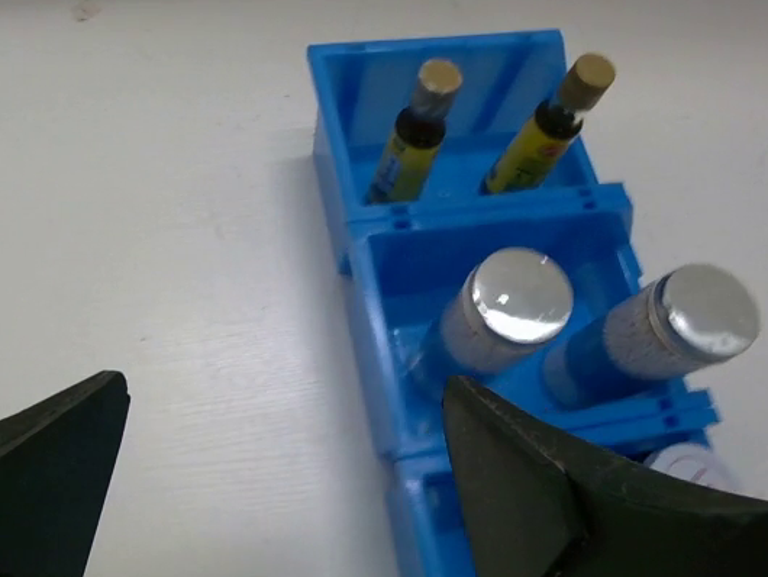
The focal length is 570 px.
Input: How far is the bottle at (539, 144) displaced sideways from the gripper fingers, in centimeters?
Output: 18.2 to the right
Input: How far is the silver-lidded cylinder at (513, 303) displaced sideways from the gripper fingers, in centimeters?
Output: 12.1 to the right
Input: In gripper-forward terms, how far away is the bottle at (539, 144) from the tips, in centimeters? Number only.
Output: 29.4
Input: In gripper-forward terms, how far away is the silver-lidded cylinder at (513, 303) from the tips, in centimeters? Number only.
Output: 12.7
